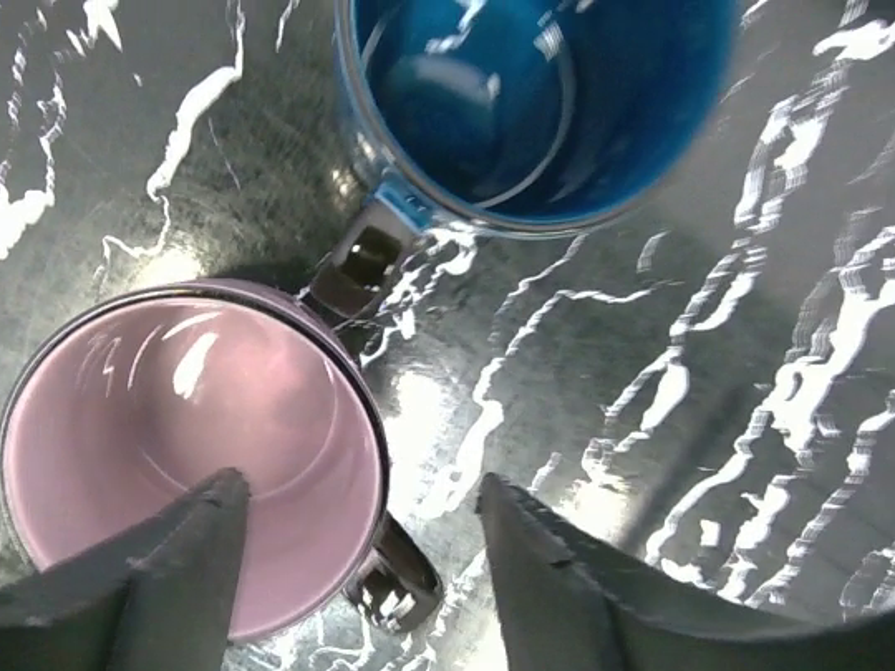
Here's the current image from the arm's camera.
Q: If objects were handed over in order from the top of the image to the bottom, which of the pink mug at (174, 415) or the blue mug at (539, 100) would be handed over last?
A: the pink mug
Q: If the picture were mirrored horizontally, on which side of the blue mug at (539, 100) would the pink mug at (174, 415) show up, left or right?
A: right
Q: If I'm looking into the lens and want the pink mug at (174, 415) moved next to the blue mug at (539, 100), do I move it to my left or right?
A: left
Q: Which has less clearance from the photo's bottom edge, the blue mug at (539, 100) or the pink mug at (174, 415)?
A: the pink mug
